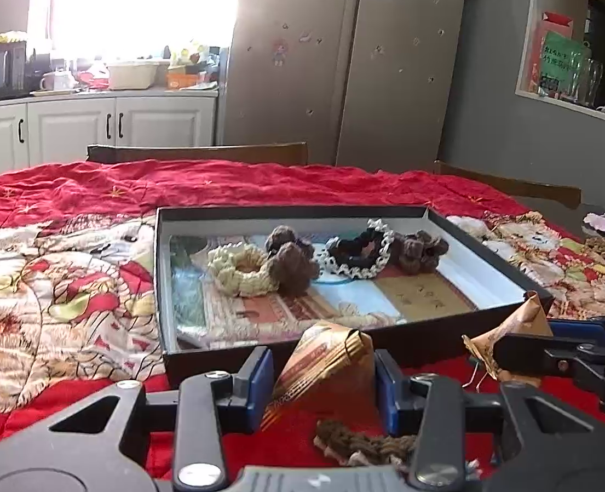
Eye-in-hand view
Checking: how far is pixel <476, 452> from pixel <401, 18>? Answer in inches.
62.1 inches

Which is nearer in depth, pixel <494, 401> or pixel <466, 14>?
pixel <494, 401>

Please determine how far apart pixel <100, 322> and pixel <289, 82> are. Answer in inches.
51.9 inches

Pixel <494, 401> to pixel <466, 14>, how far? Answer in inches.
73.8 inches

Depth of pixel <100, 322> from the viewer? Answer in inches.
10.5 inches

